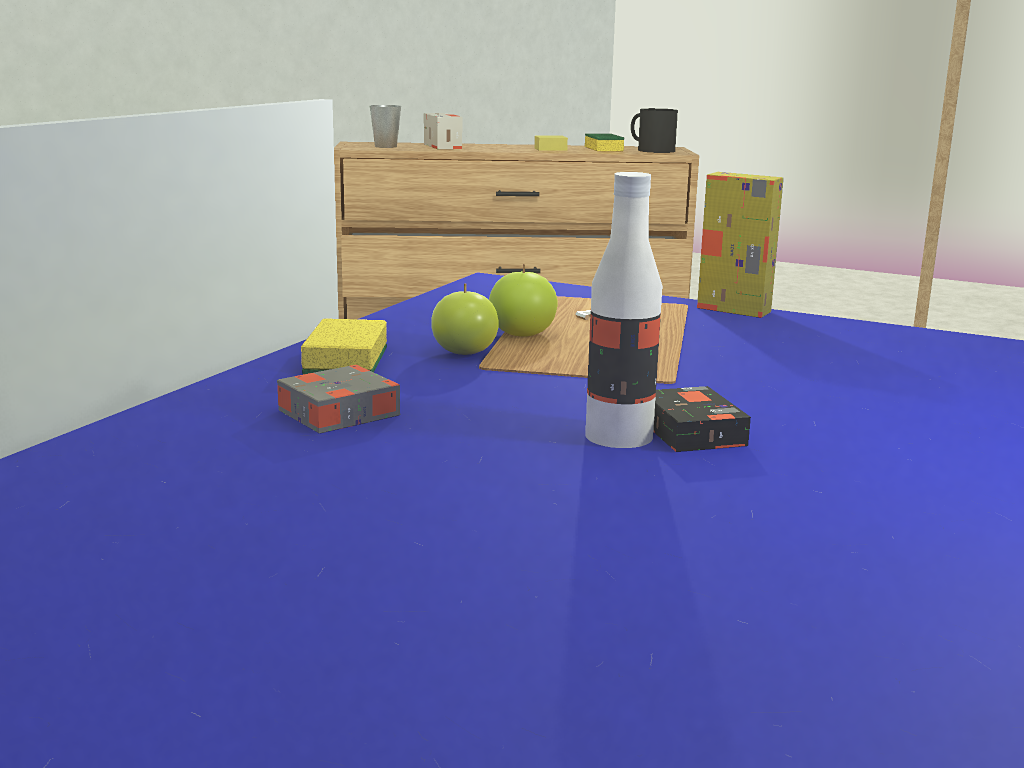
**depth check: the box @ [739, 243] vs the bottle @ [625, 324], which is farther
Use a full sentence.**
Comparing the box @ [739, 243] with the bottle @ [625, 324], the object at greater depth is the box.

**Camera-to-surface at [656, 411] range? Round it. Use a full sentence.**
Measured from the camera, the surface at [656, 411] is 1.0 m away.

**Can you tell if the surface at [612, 297] is more than 1.8 m away from the camera?**
no

**Of the surface at [655, 330] and the surface at [745, 248], which is a longer way from the camera? Use a full sentence.**
From the camera's viewpoint, the farther of the surface at [655, 330] and the surface at [745, 248] is the surface at [745, 248].

**I need the depth offset of the surface at [467, 274] relative to the surface at [575, 288], please. Round it. Use a full sentence.**
The difference in camera distance, the surface at [467, 274] minus the surface at [575, 288], is 1.1 m.

